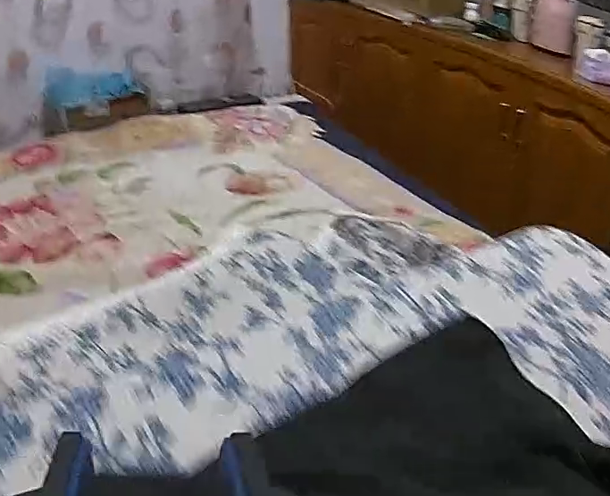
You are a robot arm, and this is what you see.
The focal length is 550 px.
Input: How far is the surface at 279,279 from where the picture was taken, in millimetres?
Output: 703
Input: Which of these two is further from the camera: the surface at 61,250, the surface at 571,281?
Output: surface at 61,250
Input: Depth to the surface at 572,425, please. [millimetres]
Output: 271
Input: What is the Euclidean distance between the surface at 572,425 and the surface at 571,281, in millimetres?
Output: 190
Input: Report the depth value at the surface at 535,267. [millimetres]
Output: 442
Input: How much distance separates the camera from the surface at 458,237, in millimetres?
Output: 1013
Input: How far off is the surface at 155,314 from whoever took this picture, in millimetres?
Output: 635
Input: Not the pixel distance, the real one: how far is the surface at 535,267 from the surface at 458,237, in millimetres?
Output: 580
